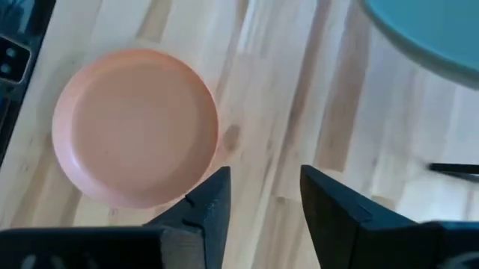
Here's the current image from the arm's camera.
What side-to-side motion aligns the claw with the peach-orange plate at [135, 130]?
14.3 centimetres left
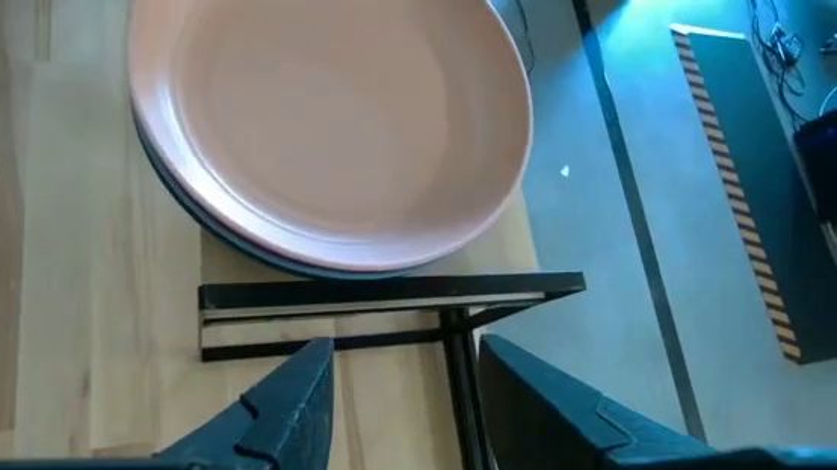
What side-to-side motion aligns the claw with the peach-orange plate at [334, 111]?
2.6 centimetres left
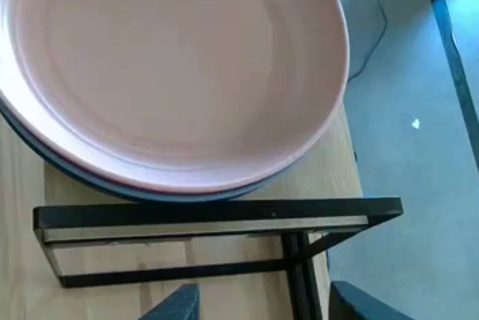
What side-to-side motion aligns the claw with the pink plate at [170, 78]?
4.2 centimetres left
